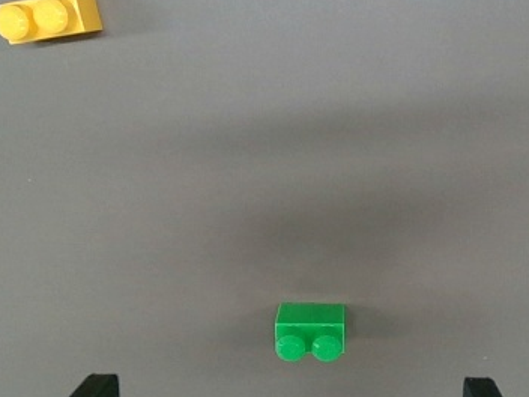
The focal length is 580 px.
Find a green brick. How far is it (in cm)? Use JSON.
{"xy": [307, 328], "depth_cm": 51.7}
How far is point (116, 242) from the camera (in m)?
0.539
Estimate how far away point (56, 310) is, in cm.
56.2
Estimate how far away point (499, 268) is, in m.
0.540
